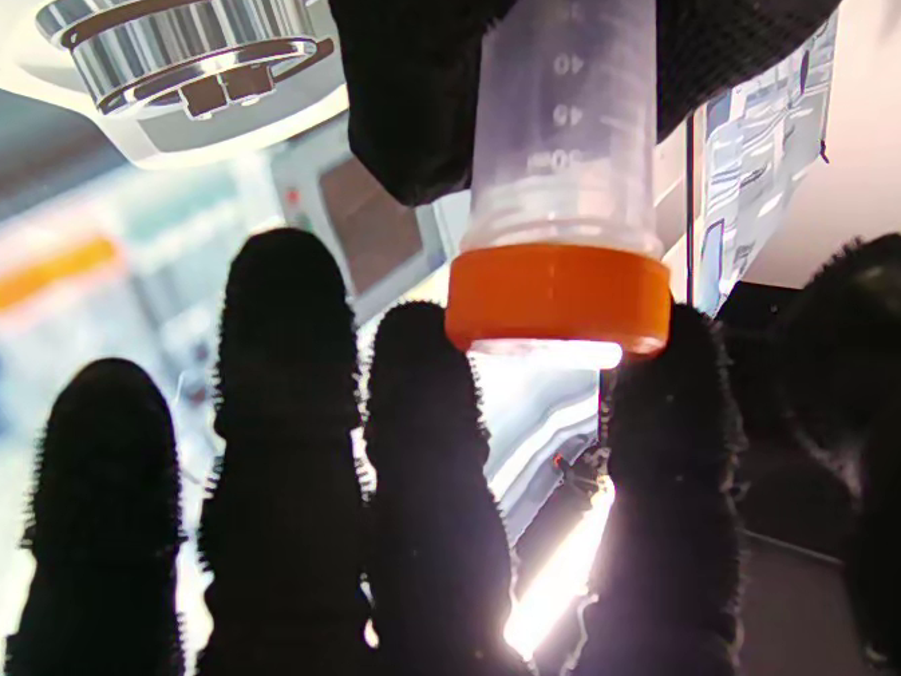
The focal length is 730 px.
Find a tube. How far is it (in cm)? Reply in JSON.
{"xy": [568, 107], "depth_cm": 10.5}
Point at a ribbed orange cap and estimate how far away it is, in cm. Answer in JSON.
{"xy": [558, 299], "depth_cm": 10.2}
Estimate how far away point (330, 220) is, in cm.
88.2
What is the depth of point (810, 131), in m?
2.611
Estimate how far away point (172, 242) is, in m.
0.696
